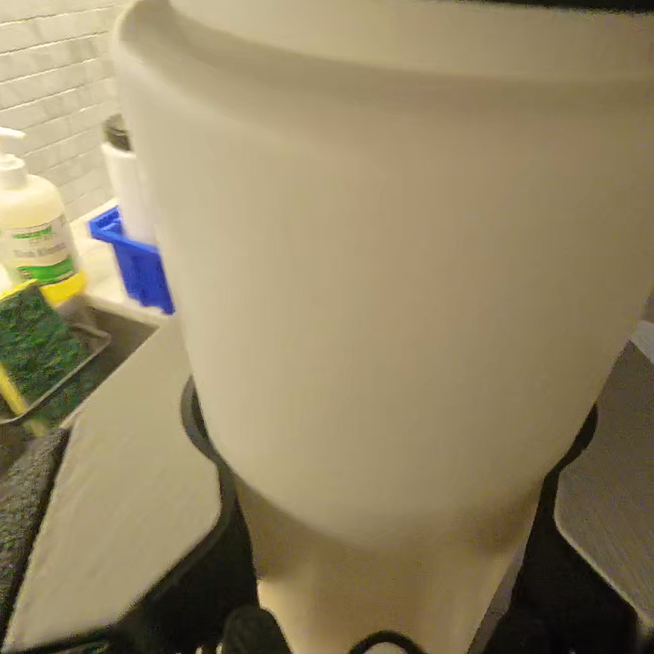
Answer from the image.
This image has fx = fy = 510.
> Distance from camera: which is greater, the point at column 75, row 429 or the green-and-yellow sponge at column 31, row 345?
The green-and-yellow sponge at column 31, row 345.
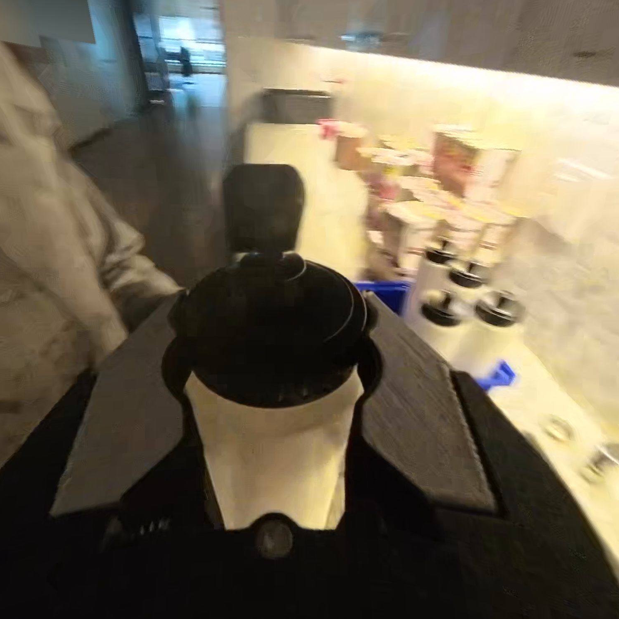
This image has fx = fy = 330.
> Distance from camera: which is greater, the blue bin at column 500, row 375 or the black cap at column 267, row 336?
The blue bin.
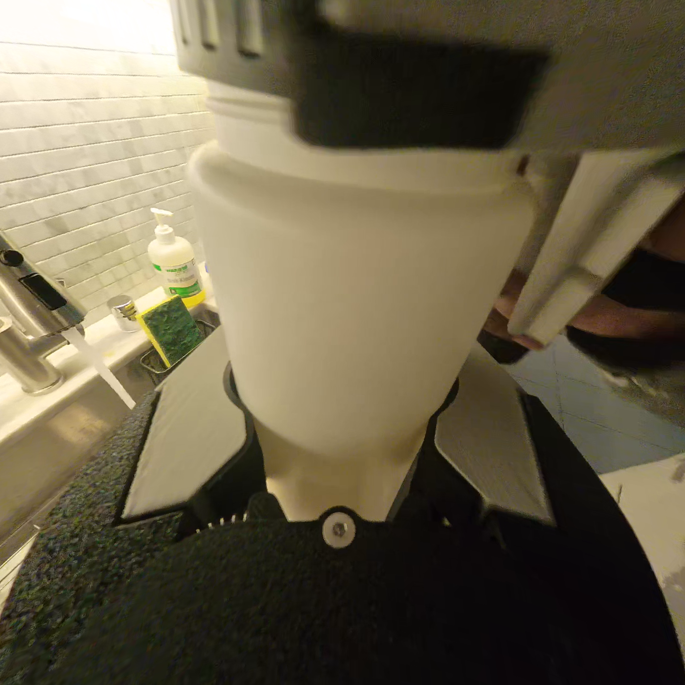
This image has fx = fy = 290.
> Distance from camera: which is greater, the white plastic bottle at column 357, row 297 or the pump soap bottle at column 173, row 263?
The pump soap bottle.
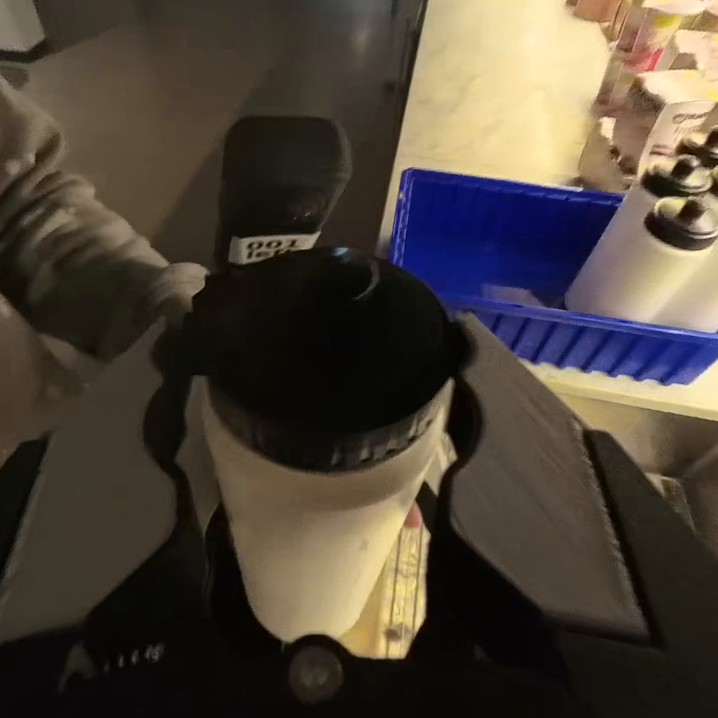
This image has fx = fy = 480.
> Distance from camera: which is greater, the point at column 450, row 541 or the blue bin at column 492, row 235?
The blue bin at column 492, row 235.
